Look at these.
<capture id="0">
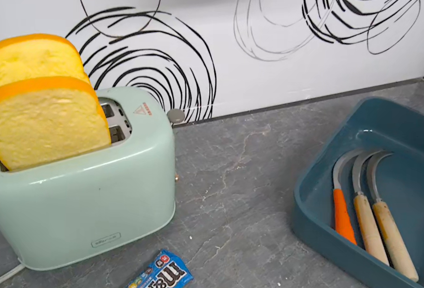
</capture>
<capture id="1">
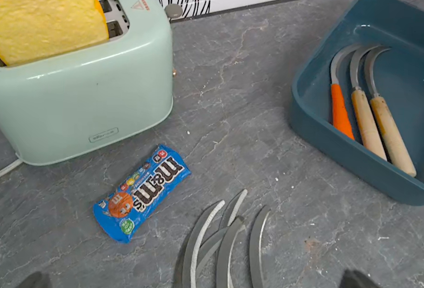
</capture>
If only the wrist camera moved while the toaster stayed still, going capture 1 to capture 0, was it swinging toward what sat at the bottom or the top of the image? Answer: the top
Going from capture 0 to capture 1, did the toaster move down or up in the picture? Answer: up
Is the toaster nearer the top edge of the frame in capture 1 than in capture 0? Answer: yes
